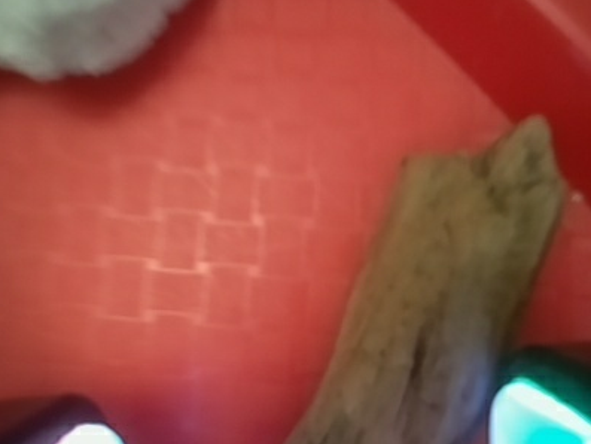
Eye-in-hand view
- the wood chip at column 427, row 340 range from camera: 0.060 m
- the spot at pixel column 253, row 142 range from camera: 0.081 m
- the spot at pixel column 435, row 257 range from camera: 0.063 m
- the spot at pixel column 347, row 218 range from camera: 0.079 m
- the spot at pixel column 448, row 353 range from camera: 0.059 m
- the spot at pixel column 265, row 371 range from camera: 0.076 m
